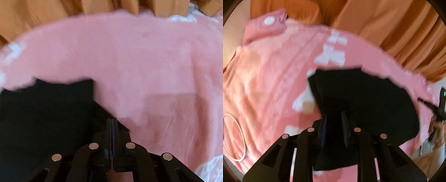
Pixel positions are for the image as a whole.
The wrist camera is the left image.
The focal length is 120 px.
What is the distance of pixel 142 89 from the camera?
7.68 inches

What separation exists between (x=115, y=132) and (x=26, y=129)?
20.8cm

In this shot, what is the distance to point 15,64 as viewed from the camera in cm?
32.6

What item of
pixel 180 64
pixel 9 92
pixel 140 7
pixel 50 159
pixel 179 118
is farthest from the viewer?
pixel 140 7

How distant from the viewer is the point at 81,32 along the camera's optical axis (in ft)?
1.01

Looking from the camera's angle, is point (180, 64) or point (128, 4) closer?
point (180, 64)

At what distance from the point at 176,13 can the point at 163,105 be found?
0.30 m

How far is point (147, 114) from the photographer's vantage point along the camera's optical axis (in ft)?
0.57

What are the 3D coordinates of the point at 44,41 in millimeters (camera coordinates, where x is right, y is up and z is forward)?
(-226, 168, 334)

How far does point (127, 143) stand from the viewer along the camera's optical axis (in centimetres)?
8.2

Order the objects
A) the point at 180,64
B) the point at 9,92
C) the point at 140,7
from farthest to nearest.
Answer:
the point at 140,7, the point at 9,92, the point at 180,64

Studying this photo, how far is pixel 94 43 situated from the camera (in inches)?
10.74

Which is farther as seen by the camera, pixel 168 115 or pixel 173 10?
pixel 173 10

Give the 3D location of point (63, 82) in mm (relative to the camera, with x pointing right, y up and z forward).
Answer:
(-98, 17, 232)

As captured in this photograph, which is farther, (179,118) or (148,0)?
(148,0)

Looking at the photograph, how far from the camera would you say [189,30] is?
0.25 m

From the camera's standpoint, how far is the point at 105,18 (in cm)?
32.3

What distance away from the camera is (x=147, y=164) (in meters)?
0.06

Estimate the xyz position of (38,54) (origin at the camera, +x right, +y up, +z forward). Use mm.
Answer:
(-223, 114, 307)

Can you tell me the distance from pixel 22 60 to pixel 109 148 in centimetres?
41.6

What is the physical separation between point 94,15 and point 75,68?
20.7cm

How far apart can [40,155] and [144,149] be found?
0.19m

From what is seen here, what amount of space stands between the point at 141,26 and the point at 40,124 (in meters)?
0.33
